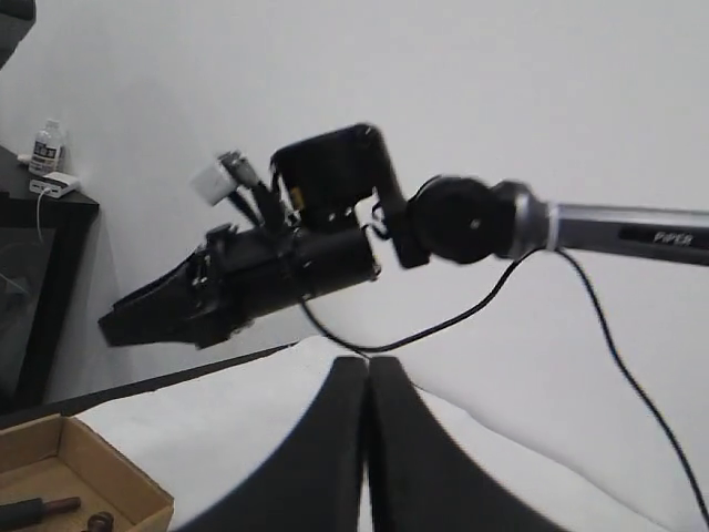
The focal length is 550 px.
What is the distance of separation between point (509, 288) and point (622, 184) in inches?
8.23

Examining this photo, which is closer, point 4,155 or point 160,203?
point 160,203

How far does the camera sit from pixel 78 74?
4.667 ft

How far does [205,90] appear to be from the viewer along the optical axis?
45.15 inches

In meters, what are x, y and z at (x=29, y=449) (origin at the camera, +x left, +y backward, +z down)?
(0.287, -0.486, 0.183)

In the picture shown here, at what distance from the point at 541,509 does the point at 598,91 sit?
530mm

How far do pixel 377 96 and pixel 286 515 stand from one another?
0.893 m

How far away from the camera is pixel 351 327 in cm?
97.2

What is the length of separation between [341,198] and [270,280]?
7.2 cm

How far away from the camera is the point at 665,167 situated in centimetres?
68.6

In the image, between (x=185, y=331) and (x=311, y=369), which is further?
(x=311, y=369)

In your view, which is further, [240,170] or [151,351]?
[151,351]

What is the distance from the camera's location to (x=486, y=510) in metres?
0.065

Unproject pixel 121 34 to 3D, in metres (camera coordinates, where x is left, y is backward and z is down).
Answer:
(0.552, -1.305, -0.490)

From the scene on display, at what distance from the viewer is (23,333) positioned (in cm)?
150.6

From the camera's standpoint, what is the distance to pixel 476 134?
0.818m

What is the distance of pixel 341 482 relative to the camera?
71mm

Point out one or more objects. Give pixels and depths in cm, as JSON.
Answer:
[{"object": "white tabletop", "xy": [201, 433], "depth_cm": 61.2}]
